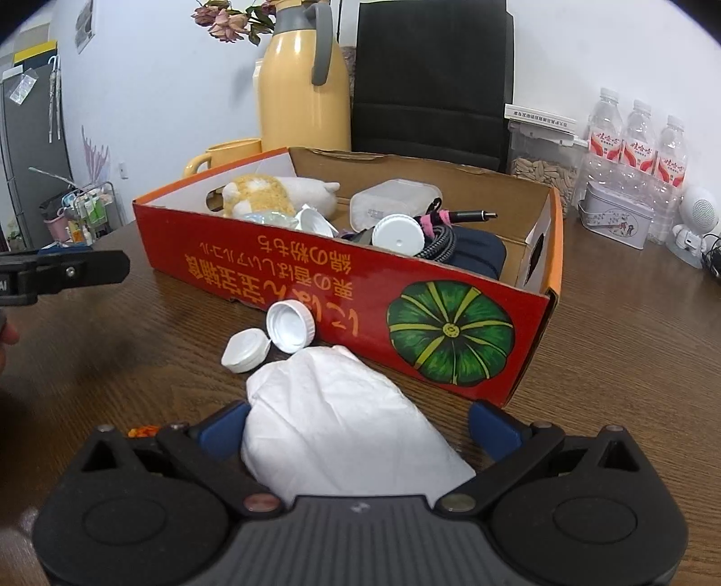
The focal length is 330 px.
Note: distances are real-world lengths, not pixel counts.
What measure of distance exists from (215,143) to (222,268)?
86.1 centimetres

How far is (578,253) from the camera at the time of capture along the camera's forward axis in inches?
12.39

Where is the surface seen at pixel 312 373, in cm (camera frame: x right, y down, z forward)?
(-2.1, 2.0, 14.1)

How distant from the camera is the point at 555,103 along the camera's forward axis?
1.301 feet

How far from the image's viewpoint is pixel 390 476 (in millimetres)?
106

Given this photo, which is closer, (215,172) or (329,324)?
(329,324)

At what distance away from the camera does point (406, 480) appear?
4.15 inches

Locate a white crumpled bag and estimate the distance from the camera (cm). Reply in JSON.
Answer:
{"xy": [343, 419], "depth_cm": 12.3}

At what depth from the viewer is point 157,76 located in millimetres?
762

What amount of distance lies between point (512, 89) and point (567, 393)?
49.7 cm

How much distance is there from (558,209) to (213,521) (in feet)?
0.821

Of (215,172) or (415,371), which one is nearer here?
(415,371)

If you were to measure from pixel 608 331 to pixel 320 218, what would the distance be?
25.0cm

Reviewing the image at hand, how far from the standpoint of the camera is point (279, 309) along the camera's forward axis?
0.612 feet

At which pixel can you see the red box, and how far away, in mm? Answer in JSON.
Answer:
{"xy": [343, 289], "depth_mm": 161}

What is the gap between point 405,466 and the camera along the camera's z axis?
0.109 meters

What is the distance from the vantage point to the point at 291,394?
0.131 meters

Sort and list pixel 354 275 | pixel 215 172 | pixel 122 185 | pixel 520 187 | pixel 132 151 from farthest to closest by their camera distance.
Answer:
pixel 122 185, pixel 132 151, pixel 215 172, pixel 520 187, pixel 354 275

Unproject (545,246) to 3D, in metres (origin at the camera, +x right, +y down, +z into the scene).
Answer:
(0.115, -0.050, 0.184)
